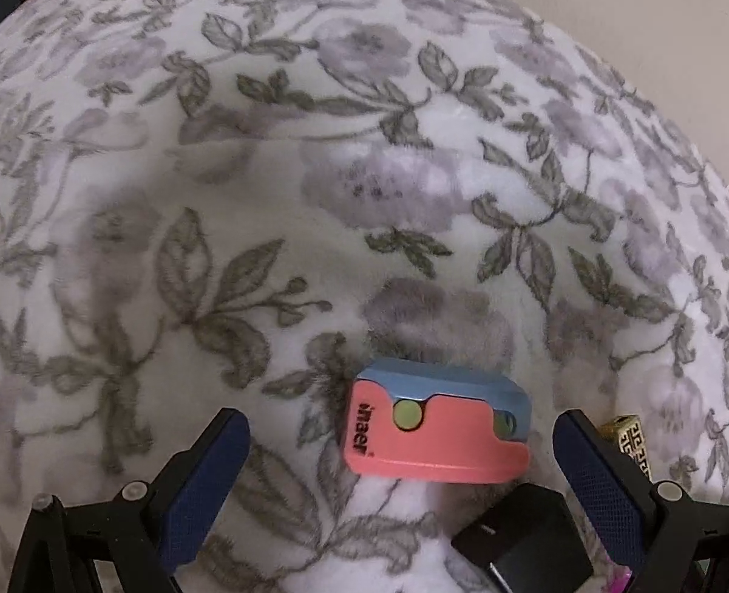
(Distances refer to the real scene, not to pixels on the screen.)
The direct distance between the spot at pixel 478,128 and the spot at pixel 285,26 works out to 14.7 centimeters.
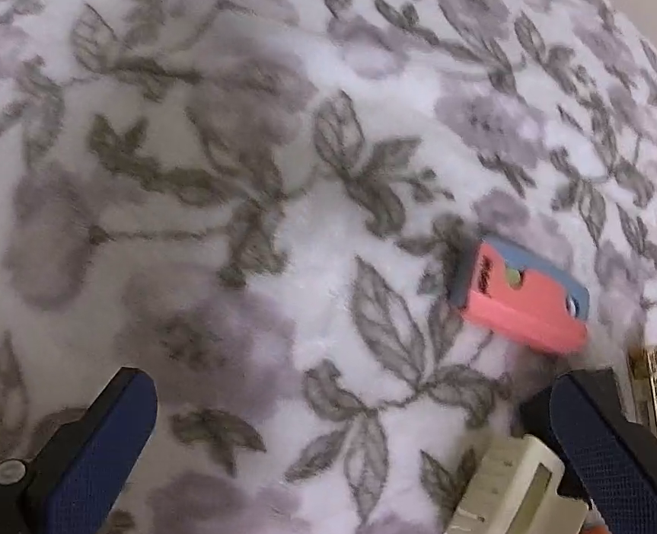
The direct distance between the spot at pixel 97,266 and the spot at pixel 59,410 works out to 6.1 centimeters.
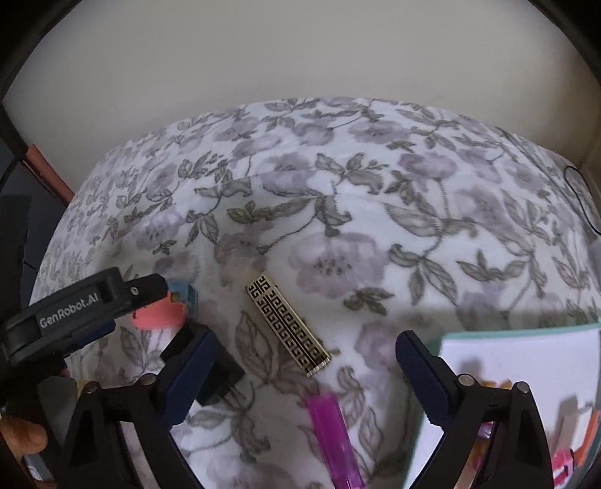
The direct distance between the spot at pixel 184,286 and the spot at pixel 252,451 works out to 14.5 centimeters.
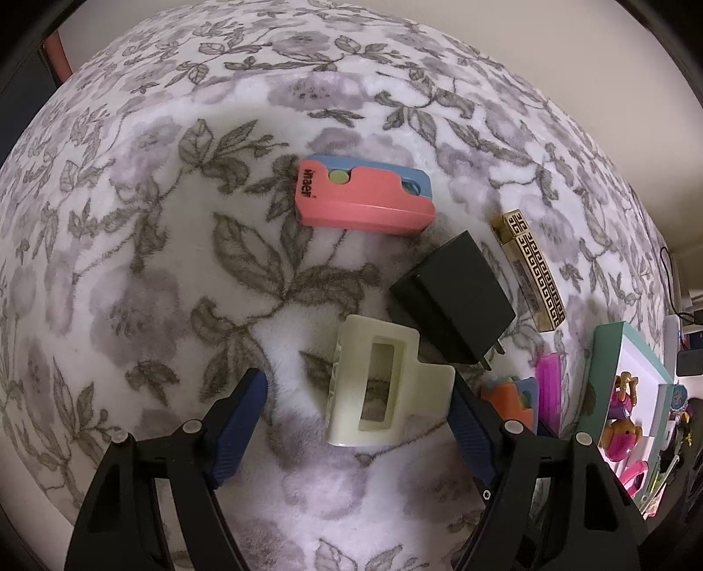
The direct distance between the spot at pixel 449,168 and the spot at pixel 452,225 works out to 4.6 centimeters.
